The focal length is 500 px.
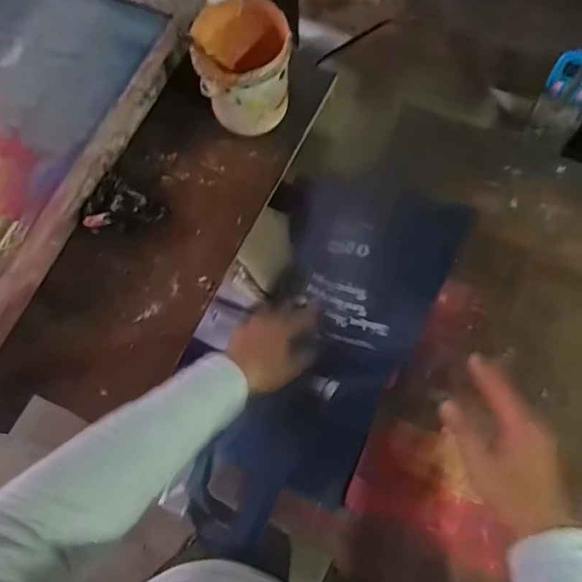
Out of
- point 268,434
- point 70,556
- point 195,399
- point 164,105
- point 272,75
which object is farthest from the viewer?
point 164,105

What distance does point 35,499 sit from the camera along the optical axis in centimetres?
38.0

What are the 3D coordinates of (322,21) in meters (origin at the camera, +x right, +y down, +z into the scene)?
(0.125, -1.061, 2.024)

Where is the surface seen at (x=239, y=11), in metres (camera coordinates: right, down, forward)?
(-0.069, -0.376, 0.691)

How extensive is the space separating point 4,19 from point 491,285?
93.7 centimetres

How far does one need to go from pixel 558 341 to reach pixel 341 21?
180.8cm

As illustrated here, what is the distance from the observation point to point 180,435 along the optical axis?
460 mm

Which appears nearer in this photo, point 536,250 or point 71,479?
point 71,479

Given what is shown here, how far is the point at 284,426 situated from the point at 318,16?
6.354 feet

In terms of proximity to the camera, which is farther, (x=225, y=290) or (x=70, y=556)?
(x=225, y=290)

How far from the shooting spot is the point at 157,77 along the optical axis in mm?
745

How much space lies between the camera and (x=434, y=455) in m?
0.572

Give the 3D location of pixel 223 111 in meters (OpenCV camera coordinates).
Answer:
(-0.089, -0.238, 0.676)

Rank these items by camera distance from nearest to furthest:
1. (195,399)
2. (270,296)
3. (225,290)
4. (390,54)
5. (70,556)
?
(70,556), (195,399), (270,296), (225,290), (390,54)

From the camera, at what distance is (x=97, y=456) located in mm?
420

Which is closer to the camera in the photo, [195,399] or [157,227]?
[195,399]

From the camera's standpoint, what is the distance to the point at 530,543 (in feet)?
1.272

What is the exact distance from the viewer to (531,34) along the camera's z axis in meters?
1.427

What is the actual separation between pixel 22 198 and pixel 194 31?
345 mm

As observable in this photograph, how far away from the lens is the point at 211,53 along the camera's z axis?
0.693 meters

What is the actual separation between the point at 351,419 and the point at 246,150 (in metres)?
0.417

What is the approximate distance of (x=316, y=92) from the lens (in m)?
0.762

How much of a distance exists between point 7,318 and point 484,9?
4.709 ft
